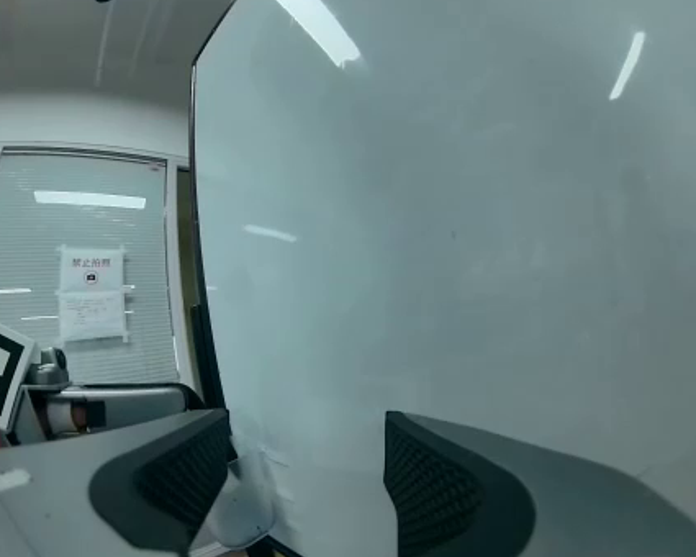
For this image, is the spot at pixel <379, 254> less than 300 mm away from the camera?
yes
Estimate the distance from the camera to the spot at pixel <184, 372>.
1015 mm
Quick one: depth of the spot at pixel <140, 398>?
135 mm
